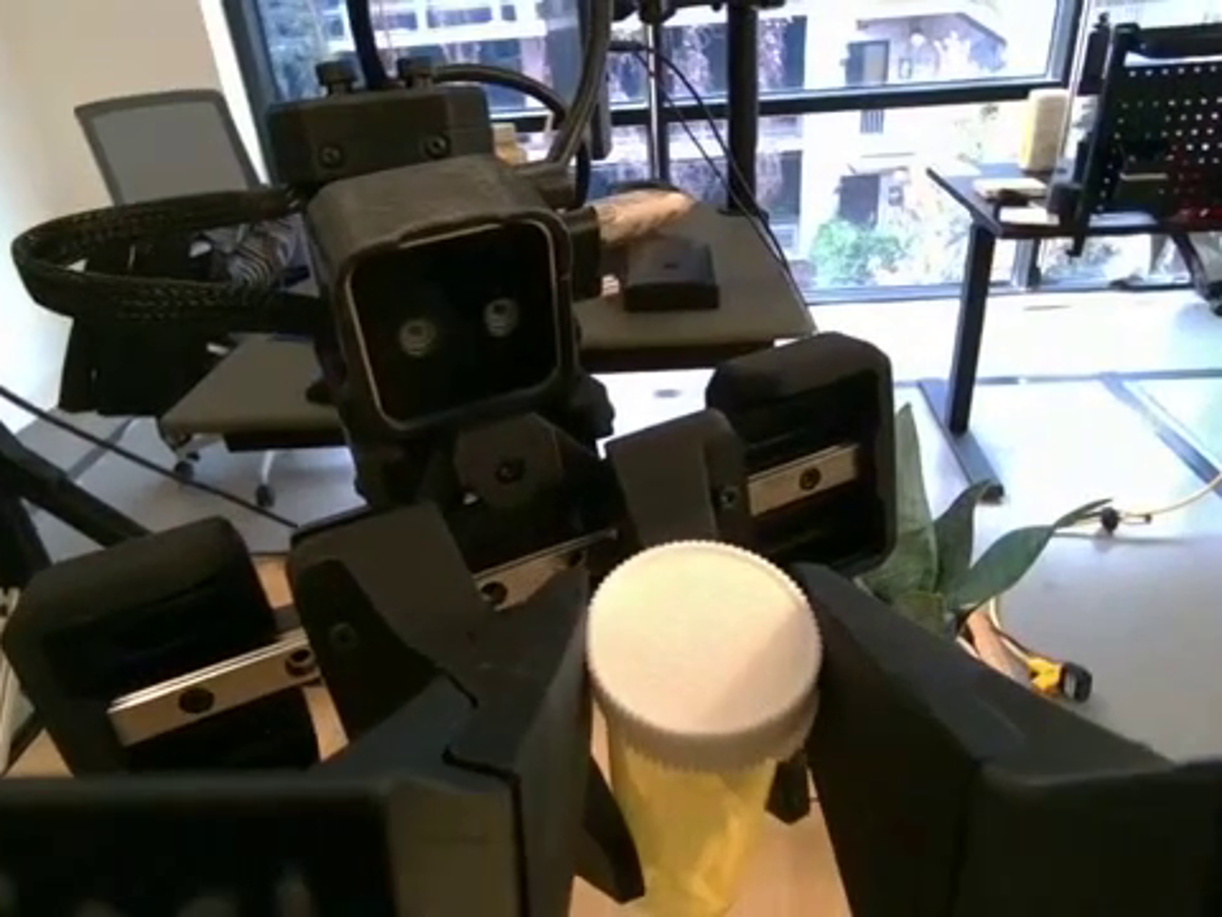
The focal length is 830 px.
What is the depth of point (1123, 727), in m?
1.613
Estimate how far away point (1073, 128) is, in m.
2.362
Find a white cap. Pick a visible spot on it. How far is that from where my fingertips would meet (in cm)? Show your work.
Where the fingertips would meet: pixel (701, 600), depth ≈ 10.9 cm
White cap: pixel (701, 627), depth ≈ 9.1 cm
Forward = object depth − fingertip depth = 9.1 − 10.9 = -1.8 cm
Right of the fingertips ≈ -0.2 cm
Down from the fingertips ≈ 0.0 cm
Total distance = √(forward² + right² + down²) = √((-1.8)² + (-0.2)² + 0.0²) = 1.8 cm
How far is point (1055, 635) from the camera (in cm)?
183.7
